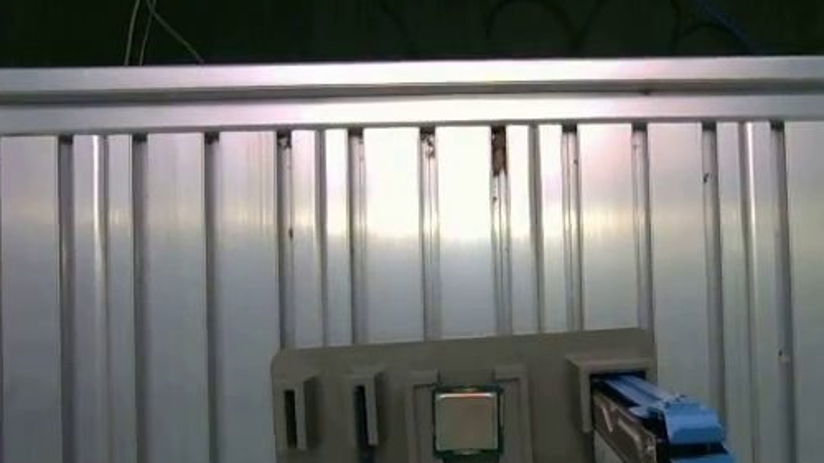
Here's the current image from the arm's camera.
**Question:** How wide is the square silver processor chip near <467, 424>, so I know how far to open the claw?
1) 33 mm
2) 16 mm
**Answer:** 1

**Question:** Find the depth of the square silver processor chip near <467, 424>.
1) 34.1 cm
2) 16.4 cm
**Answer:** 1

